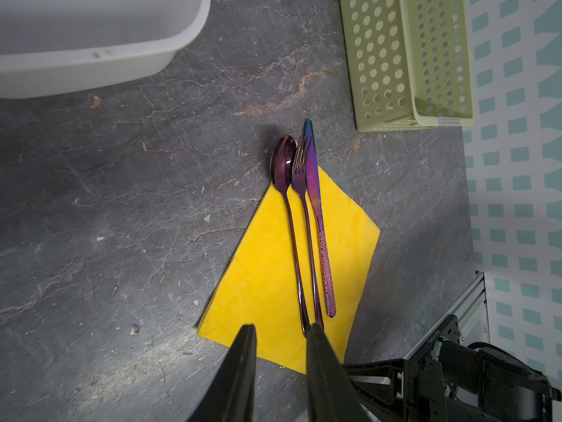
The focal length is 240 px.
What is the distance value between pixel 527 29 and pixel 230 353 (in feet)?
2.608

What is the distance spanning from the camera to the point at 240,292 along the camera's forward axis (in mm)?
226

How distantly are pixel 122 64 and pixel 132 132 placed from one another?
0.165 feet

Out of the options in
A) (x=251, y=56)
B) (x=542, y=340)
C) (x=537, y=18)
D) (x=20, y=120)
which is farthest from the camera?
(x=542, y=340)

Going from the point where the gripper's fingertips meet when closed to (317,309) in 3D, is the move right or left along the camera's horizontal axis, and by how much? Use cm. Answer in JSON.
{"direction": "right", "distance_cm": 4.4}

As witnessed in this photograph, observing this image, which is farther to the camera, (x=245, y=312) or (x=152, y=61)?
(x=245, y=312)

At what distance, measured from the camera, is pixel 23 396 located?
5.75 inches

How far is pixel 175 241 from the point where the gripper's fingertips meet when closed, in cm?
13.4

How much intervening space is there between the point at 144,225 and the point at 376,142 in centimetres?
32.8

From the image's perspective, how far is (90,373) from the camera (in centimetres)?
16.4

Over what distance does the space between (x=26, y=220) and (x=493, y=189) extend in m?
0.815

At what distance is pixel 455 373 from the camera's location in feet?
1.221

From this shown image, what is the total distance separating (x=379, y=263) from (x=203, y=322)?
10.58 inches

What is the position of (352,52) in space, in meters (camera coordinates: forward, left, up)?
(0.309, -0.096, 0.198)

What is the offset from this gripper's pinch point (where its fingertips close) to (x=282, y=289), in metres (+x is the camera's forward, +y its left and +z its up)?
(0.159, -0.003, -0.031)

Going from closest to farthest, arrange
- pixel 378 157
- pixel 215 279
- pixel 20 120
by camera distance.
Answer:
pixel 20 120 < pixel 215 279 < pixel 378 157

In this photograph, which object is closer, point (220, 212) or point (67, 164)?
point (67, 164)

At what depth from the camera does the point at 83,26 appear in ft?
0.526

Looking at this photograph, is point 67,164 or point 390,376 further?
point 390,376

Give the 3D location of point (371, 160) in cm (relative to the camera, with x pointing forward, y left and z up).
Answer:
(35.4, -13.7, 7.2)

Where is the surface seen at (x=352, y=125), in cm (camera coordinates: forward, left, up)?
(32.9, -10.1, 11.3)

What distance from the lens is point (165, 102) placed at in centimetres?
19.1

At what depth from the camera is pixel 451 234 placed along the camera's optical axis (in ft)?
1.716

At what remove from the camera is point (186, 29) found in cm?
13.8

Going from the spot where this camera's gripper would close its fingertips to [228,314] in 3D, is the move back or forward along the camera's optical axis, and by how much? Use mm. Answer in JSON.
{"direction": "forward", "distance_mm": 123}

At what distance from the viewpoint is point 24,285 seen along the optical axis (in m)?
0.146

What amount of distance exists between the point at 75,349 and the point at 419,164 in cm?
51.5
